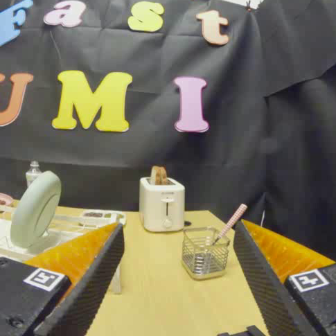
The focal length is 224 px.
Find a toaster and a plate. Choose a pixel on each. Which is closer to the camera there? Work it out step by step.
Toaster: pixel (162, 204), depth ≈ 62.7 cm
Plate: pixel (36, 208), depth ≈ 29.3 cm
Depths: 29.3 < 62.7
Closer to the camera: plate
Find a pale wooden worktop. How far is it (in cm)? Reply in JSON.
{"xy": [156, 298], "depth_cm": 27.0}
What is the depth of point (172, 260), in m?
0.425
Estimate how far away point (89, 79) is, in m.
0.959
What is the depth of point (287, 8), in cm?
85.5
